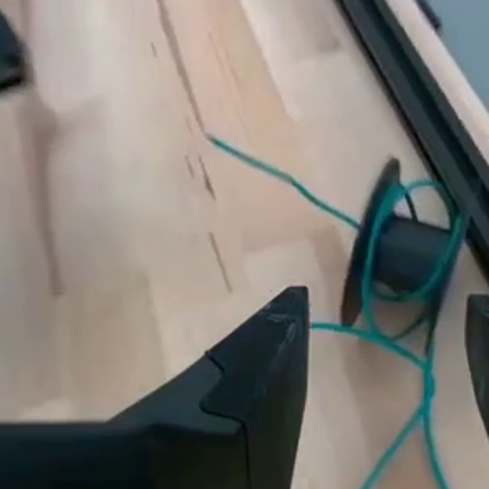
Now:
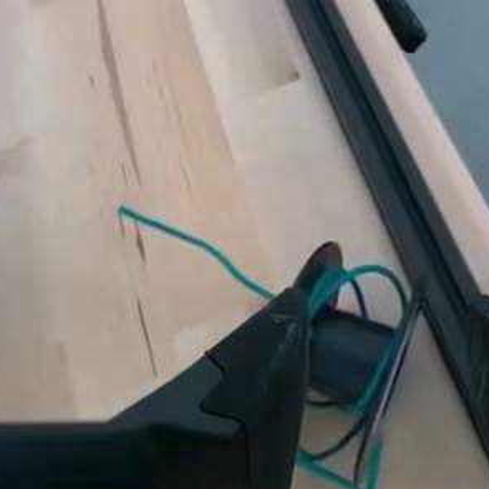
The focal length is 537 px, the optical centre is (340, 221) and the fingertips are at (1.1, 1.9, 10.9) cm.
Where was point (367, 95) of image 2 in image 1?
[410, 60]
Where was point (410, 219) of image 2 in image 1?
[457, 163]
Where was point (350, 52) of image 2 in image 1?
[394, 27]
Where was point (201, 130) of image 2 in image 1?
[256, 87]
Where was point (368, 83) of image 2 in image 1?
[410, 50]
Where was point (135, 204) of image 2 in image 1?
[200, 147]
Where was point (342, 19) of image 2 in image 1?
[385, 1]
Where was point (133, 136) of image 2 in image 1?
[194, 92]
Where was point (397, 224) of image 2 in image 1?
[444, 165]
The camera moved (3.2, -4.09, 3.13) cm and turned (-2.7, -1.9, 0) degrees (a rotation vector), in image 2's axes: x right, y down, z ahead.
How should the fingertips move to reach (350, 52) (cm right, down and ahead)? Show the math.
In image 1: (394, 27)
Lens distortion: small
With the camera's turn undone = (394, 27) rotated by (2.7, 1.9, 0) degrees = (413, -3)
Shift in x = 413 - 350 = 63 px
Pixels from centre = 413 - 340 = 73 px
Depth = (focal length * move right - pixels from centre * move ahead) / shift = (537 * 3.2 - 73 * 3.13) / 63 = (1718.4 - 228.49) / 63 = 1489.91 / 63 = 23.6 cm
Right of the camera = (x - centre x) * depth / focal length = (350 - 340) * 23.6 / 537 = 0.4 cm
Down from the camera = (y - centre y) * depth / focal length = (52 - 221) * 23.6 / 537 = -7.4 cm
From the fingertips = (right, down, depth) - fingertips = (0.4, -7.4, 23.6) - (1.1, 1.9, 10.9) = (-0.7, -9.3, 12.7) cm
Would closing now pinch that exact spot? no
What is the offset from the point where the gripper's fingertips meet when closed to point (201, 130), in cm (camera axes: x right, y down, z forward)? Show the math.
In image 1: (256, 87)
Lens distortion: small
With the camera's turn undone = (256, 87) rotated by (2.7, 1.9, 0) degrees = (273, 60)
Shift in x = 273 - 201 = 72 px
Pixels from centre = 273 - 340 = -67 px
Depth = (focal length * move right - pixels from centre * move ahead) / shift = (537 * 3.2 - (-67) * 3.13) / 72 = (1718.4 - (-209.71)) / 72 = 1928.11 / 72 = 26.8 cm
Right of the camera = (x - centre x) * depth / focal length = (201 - 340) * 26.8 / 537 = -6.9 cm
Down from the camera = (y - centre y) * depth / focal length = (130 - 221) * 26.8 / 537 = -4.5 cm
From the fingertips = (right, down, depth) - fingertips = (-6.9, -4.5, 26.8) - (1.1, 1.9, 10.9) = (-8.0, -6.4, 15.9) cm
Would closing now pinch that exact spot? no
